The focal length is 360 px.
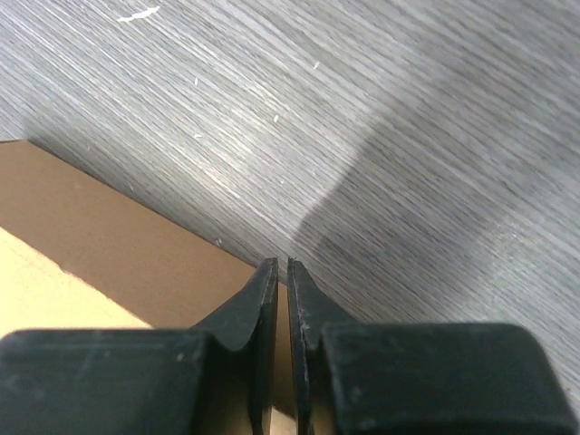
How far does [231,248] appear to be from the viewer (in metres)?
0.186

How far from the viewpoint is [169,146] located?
0.180m

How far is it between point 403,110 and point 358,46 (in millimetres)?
29

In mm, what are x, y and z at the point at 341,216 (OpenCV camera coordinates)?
(25, -2, 156)

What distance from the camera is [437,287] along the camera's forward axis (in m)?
0.150

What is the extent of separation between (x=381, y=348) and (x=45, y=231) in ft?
0.552

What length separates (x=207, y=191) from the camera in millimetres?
180

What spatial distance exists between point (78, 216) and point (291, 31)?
0.131 metres

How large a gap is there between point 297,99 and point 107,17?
106 mm

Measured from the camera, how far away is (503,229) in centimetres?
13.3

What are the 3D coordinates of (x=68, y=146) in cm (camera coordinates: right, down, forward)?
(-12.9, -4.5, 21.0)

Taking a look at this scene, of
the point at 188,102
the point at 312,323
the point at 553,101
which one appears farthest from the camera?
the point at 188,102

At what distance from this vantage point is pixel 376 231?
15.3 cm

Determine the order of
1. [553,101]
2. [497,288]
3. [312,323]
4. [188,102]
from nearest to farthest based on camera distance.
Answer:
1. [312,323]
2. [553,101]
3. [497,288]
4. [188,102]

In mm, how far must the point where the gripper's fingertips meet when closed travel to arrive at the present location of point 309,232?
25

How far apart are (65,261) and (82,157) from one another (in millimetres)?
89

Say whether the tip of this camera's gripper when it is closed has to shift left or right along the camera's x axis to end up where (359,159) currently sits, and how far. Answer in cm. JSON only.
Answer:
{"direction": "right", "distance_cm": 3.2}

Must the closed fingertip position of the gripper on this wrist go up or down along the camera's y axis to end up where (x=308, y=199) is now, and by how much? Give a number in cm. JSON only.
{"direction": "up", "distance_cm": 2.8}

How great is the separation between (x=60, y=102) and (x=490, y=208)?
0.740 ft

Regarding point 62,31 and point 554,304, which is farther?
point 62,31

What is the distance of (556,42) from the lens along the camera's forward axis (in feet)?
0.360

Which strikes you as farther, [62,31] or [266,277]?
[62,31]

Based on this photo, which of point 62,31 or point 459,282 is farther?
point 62,31

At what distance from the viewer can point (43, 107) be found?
0.208 m

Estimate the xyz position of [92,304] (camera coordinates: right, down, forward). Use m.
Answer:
(-0.077, 0.033, 0.141)

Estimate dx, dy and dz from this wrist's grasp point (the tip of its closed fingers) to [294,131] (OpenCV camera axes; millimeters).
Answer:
(6, -56, 3)

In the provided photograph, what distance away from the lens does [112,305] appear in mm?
136
